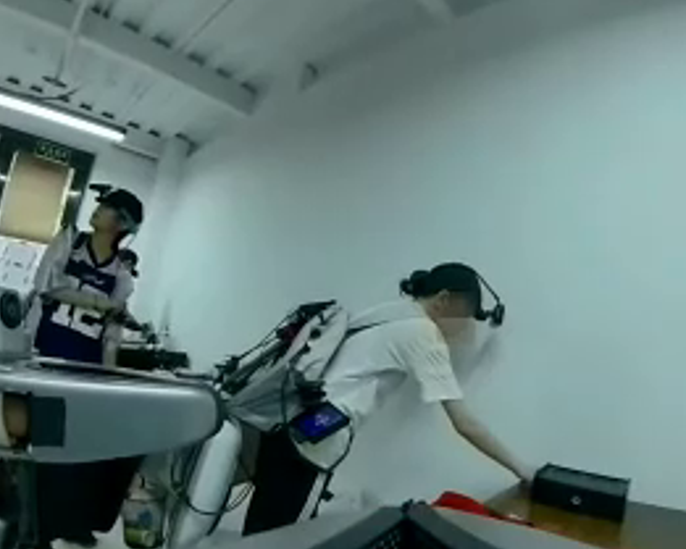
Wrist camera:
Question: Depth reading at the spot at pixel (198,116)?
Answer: 3.72 m

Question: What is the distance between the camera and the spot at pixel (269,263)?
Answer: 2.39 m

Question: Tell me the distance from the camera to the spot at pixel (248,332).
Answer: 2.40 m

